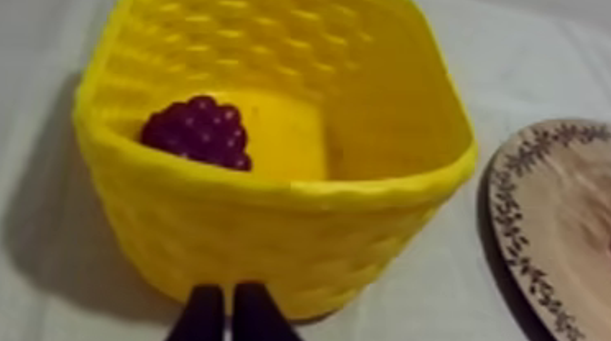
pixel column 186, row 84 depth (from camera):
456 mm.
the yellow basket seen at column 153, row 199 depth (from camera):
263 mm.
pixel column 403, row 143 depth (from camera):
384 mm.
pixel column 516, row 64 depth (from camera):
630 mm.
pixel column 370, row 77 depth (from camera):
444 mm.
